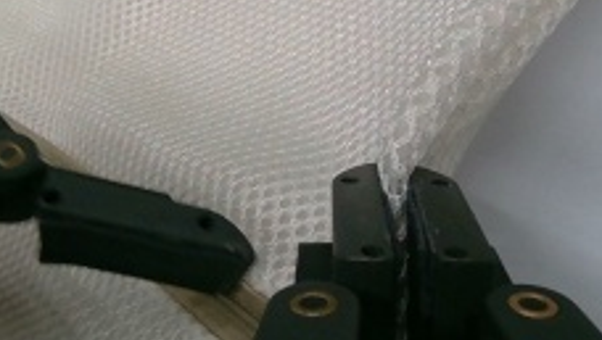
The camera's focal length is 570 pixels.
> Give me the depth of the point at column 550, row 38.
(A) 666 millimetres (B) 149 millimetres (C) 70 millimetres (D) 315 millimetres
B
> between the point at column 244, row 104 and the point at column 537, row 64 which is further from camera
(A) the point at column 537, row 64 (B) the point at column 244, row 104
B
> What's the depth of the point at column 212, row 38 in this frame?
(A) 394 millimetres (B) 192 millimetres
B
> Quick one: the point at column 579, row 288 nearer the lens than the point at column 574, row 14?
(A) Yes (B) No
A
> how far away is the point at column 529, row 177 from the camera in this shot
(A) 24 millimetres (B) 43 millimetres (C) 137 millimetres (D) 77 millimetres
C
